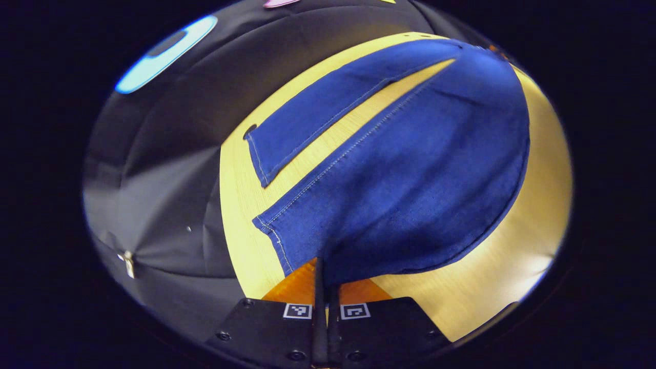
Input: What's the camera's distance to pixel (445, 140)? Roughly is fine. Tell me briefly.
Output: Estimated at 13 cm.
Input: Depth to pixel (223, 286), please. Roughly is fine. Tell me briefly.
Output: That's 38 cm.
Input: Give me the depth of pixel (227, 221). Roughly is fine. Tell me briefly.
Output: 26 cm, roughly.
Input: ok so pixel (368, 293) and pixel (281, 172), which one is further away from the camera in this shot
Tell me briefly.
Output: Pixel (281, 172), I'd say.
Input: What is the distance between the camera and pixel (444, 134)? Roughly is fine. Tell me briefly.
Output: I'd estimate 13 cm.
